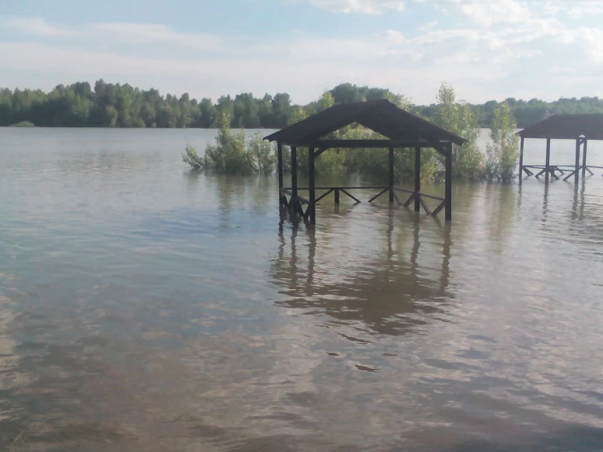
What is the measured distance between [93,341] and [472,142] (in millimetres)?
32031

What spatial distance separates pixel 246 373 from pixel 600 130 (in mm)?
32025

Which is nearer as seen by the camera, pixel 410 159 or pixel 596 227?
pixel 596 227

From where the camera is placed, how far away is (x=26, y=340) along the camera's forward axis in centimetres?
918

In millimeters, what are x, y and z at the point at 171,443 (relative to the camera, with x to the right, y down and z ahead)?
(-1246, 2094, 6386)

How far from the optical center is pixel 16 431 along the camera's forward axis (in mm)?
6537

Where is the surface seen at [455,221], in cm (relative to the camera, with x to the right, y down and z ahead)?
(501, -15, 2171)

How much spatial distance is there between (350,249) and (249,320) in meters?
6.67

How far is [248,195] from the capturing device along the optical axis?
96.6 ft

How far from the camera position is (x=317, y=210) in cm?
2459

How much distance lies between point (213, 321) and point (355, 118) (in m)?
10.5

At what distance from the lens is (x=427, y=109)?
76.3 meters

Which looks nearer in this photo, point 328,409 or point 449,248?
point 328,409

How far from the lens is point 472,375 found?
810cm

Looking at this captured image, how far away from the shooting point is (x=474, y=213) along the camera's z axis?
23.8m

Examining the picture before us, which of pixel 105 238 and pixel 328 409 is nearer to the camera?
pixel 328 409

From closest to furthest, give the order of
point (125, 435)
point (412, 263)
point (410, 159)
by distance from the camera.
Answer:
point (125, 435) < point (412, 263) < point (410, 159)

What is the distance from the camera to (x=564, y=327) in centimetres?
1002

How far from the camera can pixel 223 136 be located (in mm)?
42934

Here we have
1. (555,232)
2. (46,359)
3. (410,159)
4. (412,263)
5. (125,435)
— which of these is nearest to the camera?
(125,435)

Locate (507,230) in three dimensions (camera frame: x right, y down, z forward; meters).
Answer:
(6.09, 0.14, 19.69)

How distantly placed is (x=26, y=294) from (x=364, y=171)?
32338 mm

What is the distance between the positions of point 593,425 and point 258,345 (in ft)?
14.0
